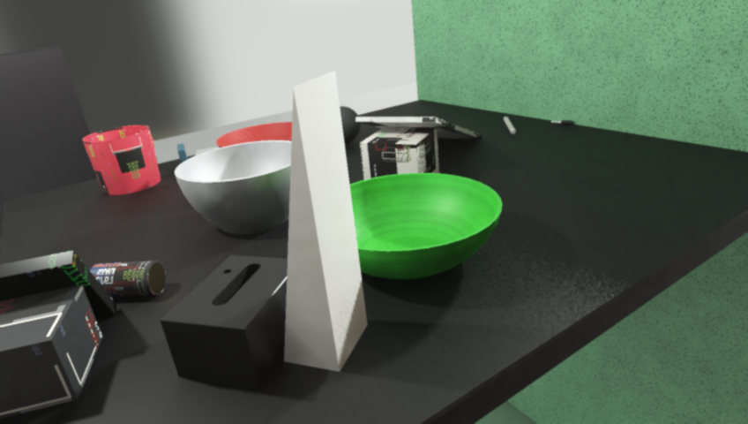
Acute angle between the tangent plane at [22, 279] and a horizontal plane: 60 deg
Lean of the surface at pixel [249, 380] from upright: 0 deg
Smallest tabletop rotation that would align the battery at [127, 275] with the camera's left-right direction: 4 deg
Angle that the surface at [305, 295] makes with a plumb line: 0 deg
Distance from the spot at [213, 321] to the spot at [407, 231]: 25.4 cm
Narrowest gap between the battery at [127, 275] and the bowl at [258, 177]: 8.7 cm
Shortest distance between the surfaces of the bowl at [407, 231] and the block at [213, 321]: 3.0 cm
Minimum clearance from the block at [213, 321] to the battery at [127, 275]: 9.1 cm
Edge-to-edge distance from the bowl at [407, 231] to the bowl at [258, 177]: 6.0 cm
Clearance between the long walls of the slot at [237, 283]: 1.3 cm
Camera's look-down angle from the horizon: 23 deg
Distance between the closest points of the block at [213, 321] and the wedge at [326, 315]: 0.5 cm
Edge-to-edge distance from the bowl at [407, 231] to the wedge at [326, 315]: 2.3 cm
